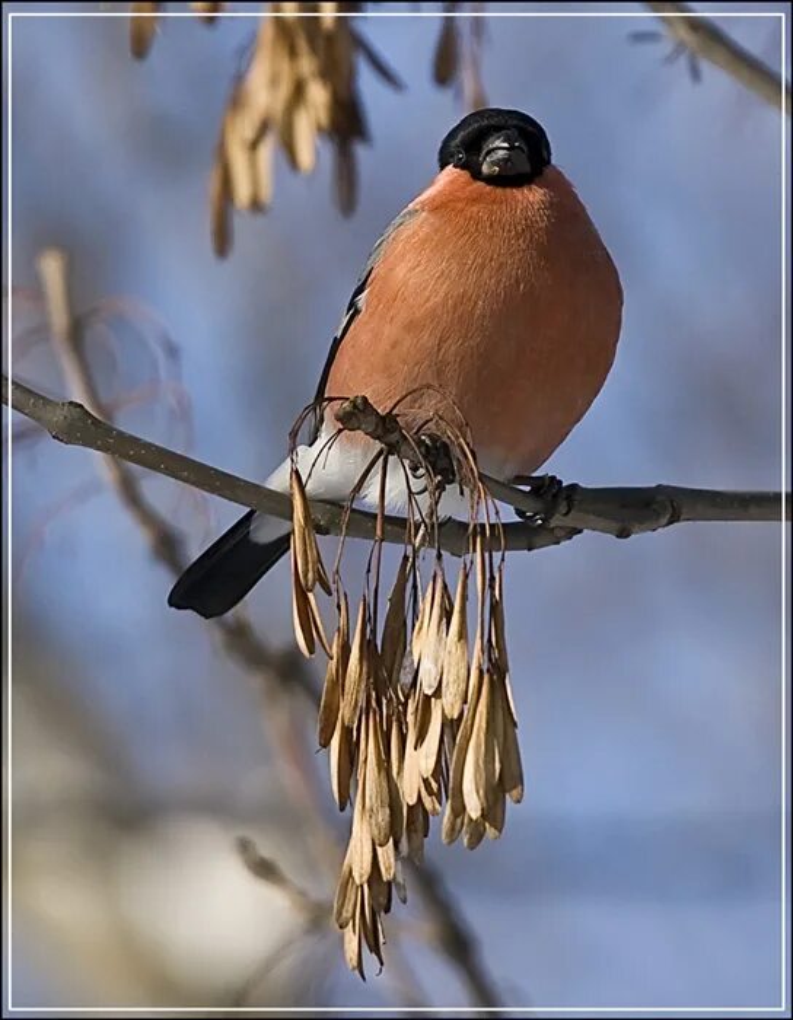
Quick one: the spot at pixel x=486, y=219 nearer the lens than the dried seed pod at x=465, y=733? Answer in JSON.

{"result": false}

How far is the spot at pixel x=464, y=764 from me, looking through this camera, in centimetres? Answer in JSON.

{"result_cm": 50.6}

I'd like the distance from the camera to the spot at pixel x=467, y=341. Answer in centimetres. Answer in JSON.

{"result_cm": 64.1}

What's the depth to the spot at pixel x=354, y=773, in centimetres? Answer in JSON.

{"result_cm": 52.0}

